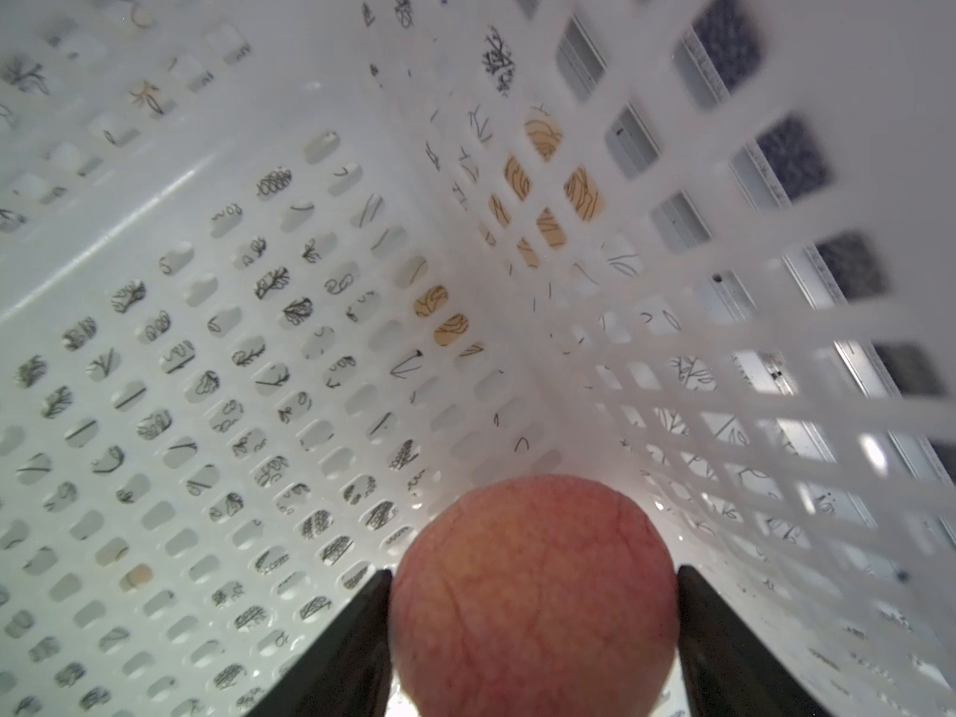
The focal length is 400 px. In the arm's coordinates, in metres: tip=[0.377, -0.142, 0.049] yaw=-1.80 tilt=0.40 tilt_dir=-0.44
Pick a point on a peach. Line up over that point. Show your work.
Peach: pixel (535, 608)
Spot straight below the gripper: (532, 590)
Error right in the picture ≈ -0.001 m
Error up in the picture ≈ 0.009 m, after correcting for the viewing angle (in raw pixels, the point is below the landing spot)
Picture right, in the arm's axes = (cos(yaw), sin(yaw)) = (cos(-1.80), sin(-1.80)) = (-0.227, -0.974)
Picture up, in the arm's axes = (-sin(yaw), cos(yaw)) = (0.974, -0.227)
Move = error right * picture right + error up * picture up = -0.001 * (-0.227, -0.974) + 0.009 * (0.974, -0.227) = (0.009, -0.001) m
Goal = tip + move = (0.377, -0.142) + (0.009, -0.001) = (0.386, -0.143) m
Distance to move = sqrt(0.009^2 + (-0.001)^2) = 0.009 m
Lined up to begin with (within 0.02 m)? 0.009 < 0.02, so yes
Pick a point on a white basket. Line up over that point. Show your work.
White basket: pixel (199, 311)
Spot straight below the gripper: (532, 590)
Error right in the picture ≈ -0.089 m
Error up in the picture ≈ 0.062 m
Picture right, in the arm's axes = (cos(yaw), sin(yaw)) = (cos(-1.80), sin(-1.80)) = (-0.227, -0.974)
Picture up, in the arm's axes = (-sin(yaw), cos(yaw)) = (0.974, -0.227)
Move = error right * picture right + error up * picture up = -0.089 * (-0.227, -0.974) + 0.062 * (0.974, -0.227) = (0.081, 0.073) m
Goal = tip + move = (0.377, -0.142) + (0.081, 0.073) = (0.458, -0.069) m
Distance to move = sqrt(0.081^2 + 0.073^2) = 0.109 m
Lined up to begin with (within 0.02 m)? 0.109 >= 0.02, so no
